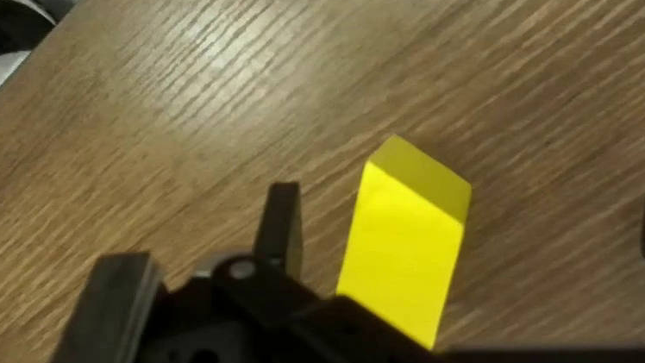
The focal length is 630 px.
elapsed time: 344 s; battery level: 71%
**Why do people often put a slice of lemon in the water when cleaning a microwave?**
The lemony steam helps loosen dried food and leaves a fresh smell.

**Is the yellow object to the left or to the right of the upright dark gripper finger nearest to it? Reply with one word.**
Right

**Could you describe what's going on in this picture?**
A bright, plain-coloured yellow block rests on a brown surface with a visible wood grain. Dark gripper parts reach in from the bottom of the view, and light reflects off the surface near the top.

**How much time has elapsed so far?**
344 seconds

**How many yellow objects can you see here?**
There is one yellow object.

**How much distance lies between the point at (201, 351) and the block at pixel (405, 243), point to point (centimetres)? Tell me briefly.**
That's roughly 6.5 cm.

